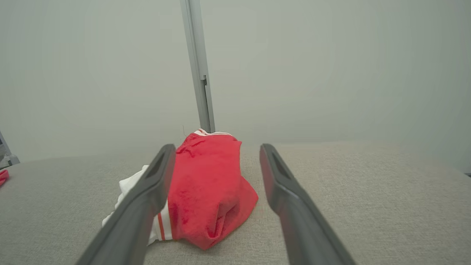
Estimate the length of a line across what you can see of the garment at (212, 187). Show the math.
Real span ≈ 15.2 cm
Opposite edges: (194, 244), (230, 135)
Span in pixels = √((230 - 194)² + (244 - 135)²) = 115 px
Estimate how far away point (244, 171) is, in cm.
36.7
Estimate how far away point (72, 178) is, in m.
0.42
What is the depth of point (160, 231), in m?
0.23
